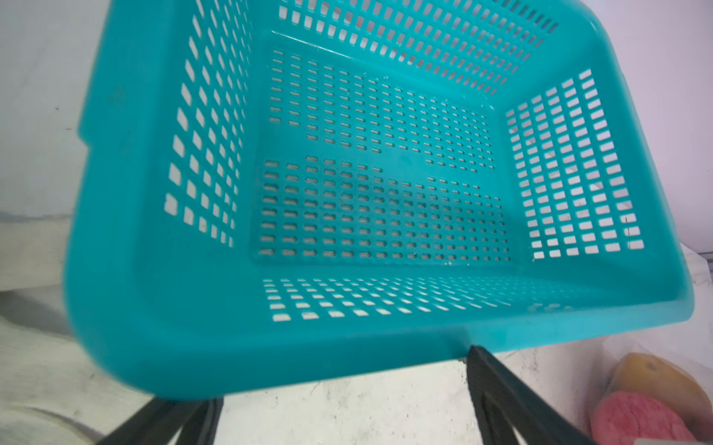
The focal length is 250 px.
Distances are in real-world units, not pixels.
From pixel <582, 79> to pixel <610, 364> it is 11.9 inches.
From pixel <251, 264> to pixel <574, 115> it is 12.5 inches.
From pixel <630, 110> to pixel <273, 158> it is 11.8 inches.
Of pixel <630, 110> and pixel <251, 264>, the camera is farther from pixel <630, 110>.
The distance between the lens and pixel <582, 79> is 9.3 inches.
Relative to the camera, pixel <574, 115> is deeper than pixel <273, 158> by 2.1 inches.
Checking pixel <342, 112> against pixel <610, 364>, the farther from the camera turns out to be pixel <610, 364>.
